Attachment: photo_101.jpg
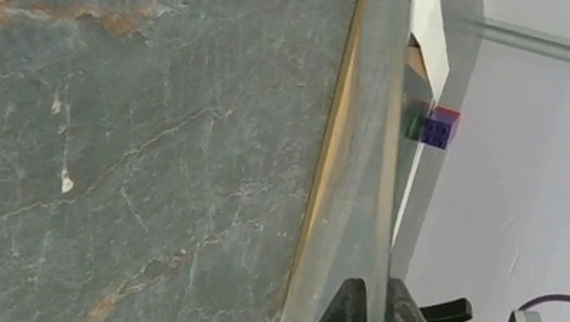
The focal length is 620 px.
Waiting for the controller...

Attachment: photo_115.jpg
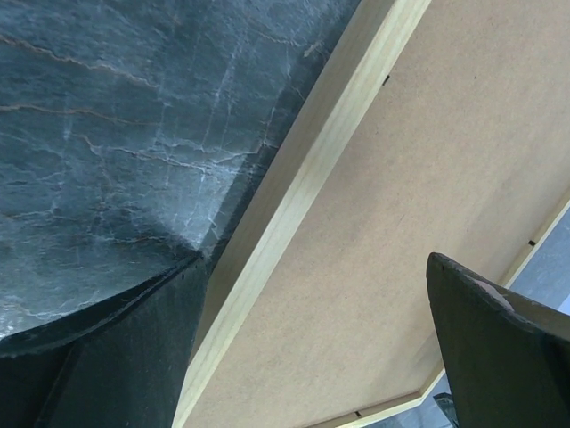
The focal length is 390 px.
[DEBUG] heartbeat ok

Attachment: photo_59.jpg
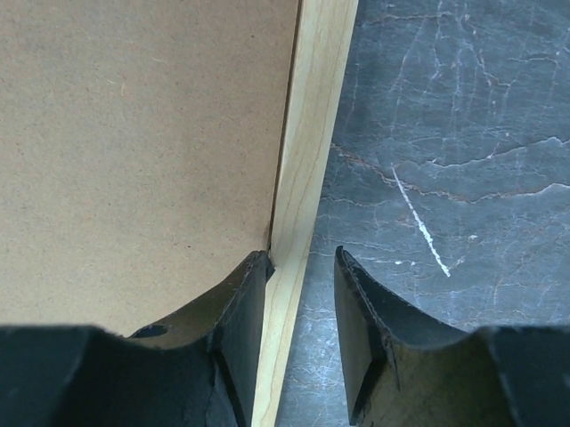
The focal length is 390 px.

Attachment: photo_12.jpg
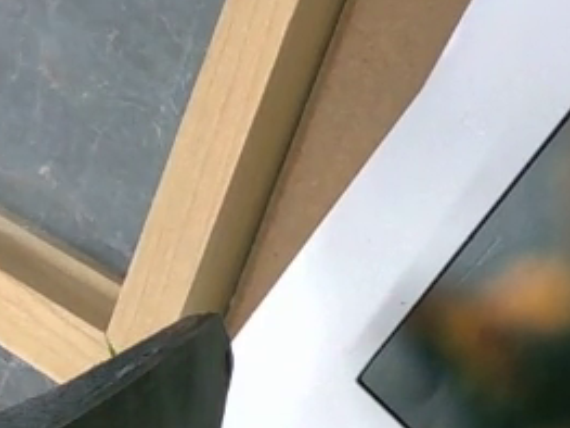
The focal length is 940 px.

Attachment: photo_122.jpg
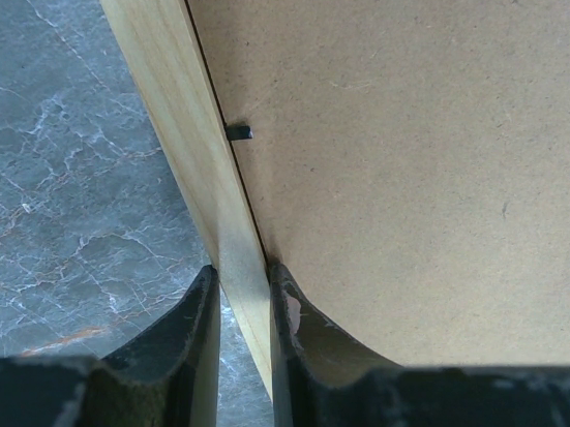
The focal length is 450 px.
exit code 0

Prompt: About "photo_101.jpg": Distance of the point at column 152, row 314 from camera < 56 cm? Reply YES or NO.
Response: YES

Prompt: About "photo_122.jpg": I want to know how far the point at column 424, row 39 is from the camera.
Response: 11.0 cm

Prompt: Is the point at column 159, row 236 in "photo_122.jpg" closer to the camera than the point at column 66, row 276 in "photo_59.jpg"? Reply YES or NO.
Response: YES

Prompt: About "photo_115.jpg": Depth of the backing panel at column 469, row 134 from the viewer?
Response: 19.8 cm

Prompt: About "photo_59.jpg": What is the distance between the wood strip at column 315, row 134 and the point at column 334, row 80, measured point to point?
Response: 1.9 cm

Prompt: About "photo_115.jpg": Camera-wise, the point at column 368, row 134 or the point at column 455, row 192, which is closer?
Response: The point at column 368, row 134

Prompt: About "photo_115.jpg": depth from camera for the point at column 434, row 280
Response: 13.1 cm

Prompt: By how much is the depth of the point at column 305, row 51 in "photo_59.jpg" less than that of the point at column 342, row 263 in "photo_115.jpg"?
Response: 7.8 cm

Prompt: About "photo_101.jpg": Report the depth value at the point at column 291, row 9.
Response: 29.2 cm

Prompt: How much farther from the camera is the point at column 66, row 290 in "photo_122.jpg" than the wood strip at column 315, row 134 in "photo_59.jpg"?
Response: 2.7 cm

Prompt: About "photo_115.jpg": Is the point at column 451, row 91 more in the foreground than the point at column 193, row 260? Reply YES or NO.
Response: NO

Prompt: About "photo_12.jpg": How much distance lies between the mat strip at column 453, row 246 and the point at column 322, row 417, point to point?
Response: 4.5 cm

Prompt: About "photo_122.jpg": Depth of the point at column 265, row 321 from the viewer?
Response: 9.4 cm

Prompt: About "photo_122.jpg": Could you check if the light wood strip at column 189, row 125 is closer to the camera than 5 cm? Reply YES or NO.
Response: NO

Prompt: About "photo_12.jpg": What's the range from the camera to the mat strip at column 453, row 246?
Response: 17.3 cm

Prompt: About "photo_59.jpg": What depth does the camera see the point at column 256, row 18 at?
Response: 11.8 cm

